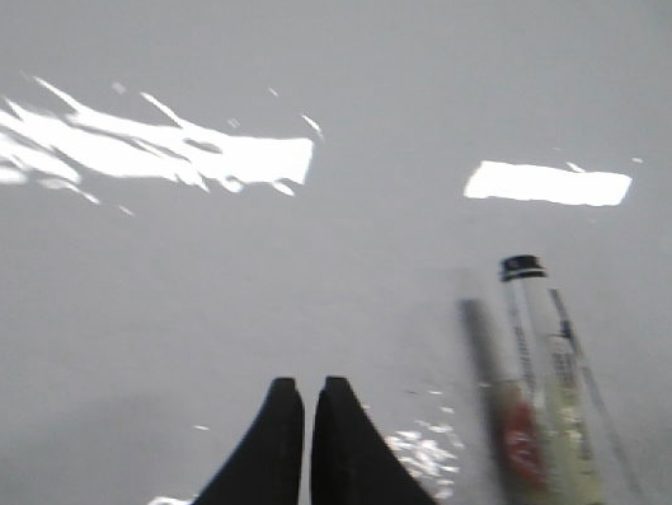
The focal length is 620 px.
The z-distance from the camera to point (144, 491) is 6.2 inches.
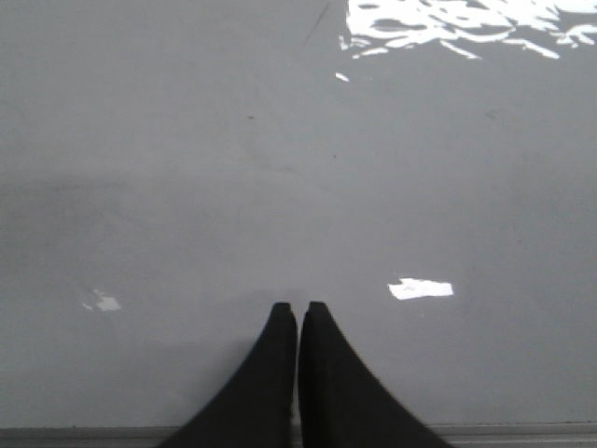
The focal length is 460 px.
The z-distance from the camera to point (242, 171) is 5.9 inches.
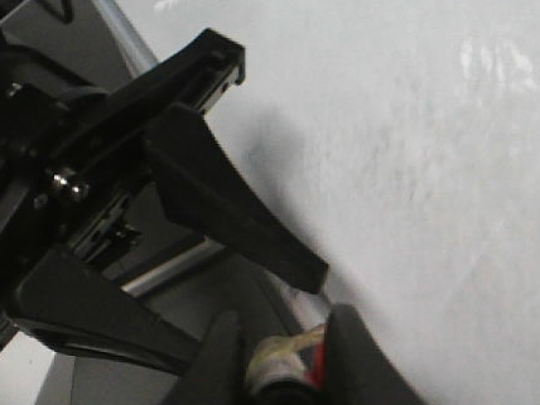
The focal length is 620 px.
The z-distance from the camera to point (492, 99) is 8.9 inches.
